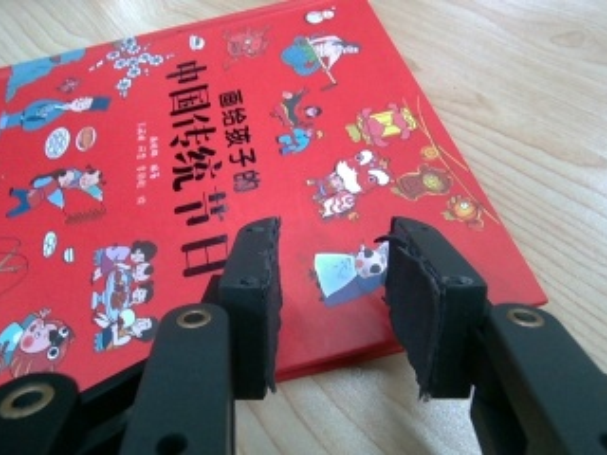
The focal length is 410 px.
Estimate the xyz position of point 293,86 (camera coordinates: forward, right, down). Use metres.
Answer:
(0.168, -0.004, -0.058)

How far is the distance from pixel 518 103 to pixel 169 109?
14.2 centimetres

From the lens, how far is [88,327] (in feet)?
0.392

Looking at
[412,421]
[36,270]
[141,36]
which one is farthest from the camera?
[141,36]

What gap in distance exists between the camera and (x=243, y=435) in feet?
0.362

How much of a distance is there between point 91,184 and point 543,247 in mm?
156

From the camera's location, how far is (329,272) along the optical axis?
121 millimetres

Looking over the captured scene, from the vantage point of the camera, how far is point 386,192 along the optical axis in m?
0.135

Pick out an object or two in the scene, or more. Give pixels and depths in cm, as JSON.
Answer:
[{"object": "red book", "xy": [88, 143], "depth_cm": 16.2}]

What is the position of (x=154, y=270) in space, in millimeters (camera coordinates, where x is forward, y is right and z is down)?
(128, -46, 13)

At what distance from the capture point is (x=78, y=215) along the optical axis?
14.3 centimetres

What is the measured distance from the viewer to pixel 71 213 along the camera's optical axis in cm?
14.4

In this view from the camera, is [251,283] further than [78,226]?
No

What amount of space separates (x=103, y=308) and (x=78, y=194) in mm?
49

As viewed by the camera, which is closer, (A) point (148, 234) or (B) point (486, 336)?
(B) point (486, 336)

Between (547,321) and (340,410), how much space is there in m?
0.063

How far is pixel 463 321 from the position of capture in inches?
2.81

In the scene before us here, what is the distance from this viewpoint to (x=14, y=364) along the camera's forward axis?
0.379ft
